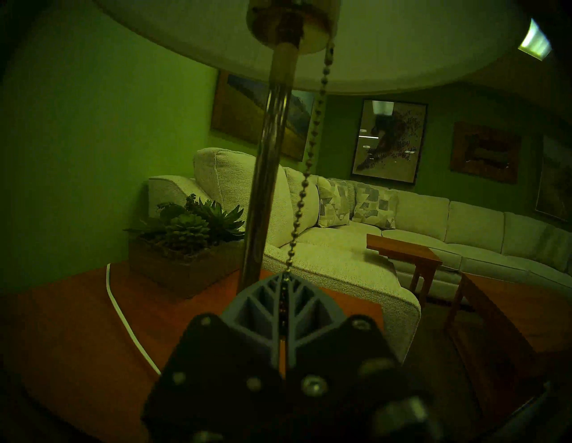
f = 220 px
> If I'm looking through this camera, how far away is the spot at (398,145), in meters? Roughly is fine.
2.50
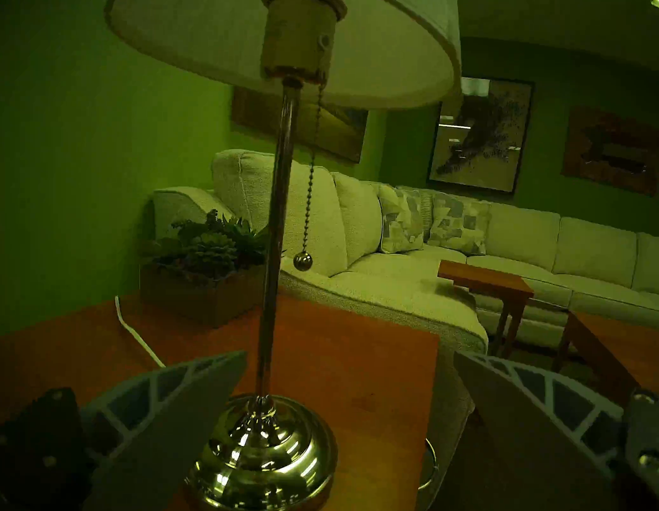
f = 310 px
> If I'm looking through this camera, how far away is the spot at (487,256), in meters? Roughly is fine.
2.26
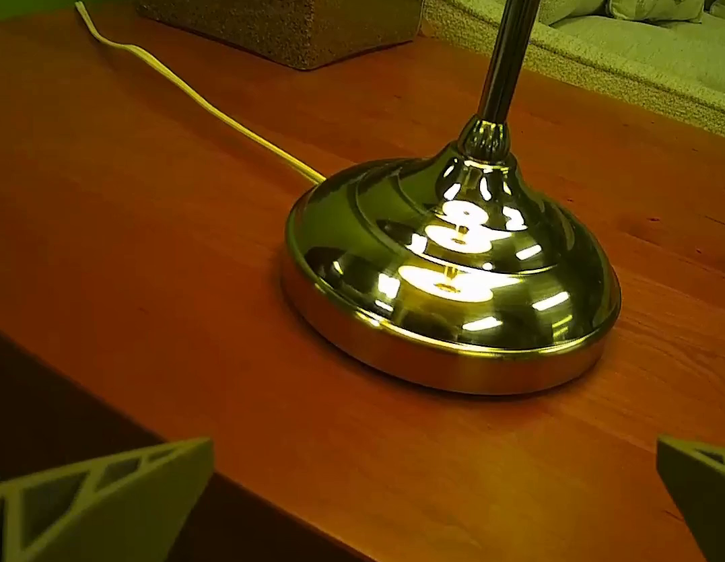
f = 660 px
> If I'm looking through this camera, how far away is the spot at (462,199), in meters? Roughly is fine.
0.26
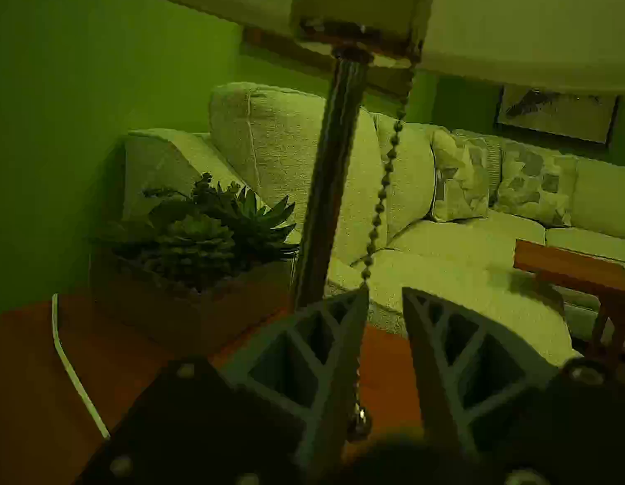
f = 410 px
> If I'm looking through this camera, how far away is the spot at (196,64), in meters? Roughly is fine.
0.97
